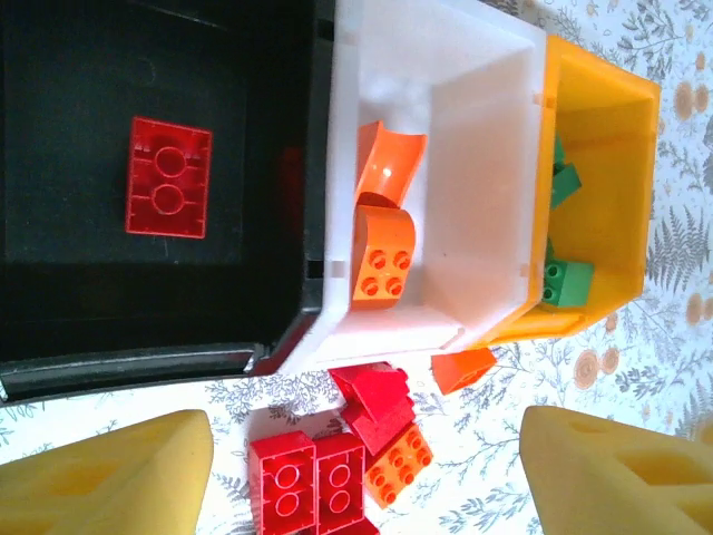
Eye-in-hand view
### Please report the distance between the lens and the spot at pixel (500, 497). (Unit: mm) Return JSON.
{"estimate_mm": 358}

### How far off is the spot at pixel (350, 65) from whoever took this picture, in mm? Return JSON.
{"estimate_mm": 165}

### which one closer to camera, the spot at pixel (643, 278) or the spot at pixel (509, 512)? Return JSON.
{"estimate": "spot at pixel (643, 278)"}

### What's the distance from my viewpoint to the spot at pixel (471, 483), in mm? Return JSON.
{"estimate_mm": 337}

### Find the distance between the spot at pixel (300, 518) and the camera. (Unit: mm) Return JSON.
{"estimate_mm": 236}

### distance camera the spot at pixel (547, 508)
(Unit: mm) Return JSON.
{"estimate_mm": 83}

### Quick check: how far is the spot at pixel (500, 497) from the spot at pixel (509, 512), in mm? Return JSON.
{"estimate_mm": 21}

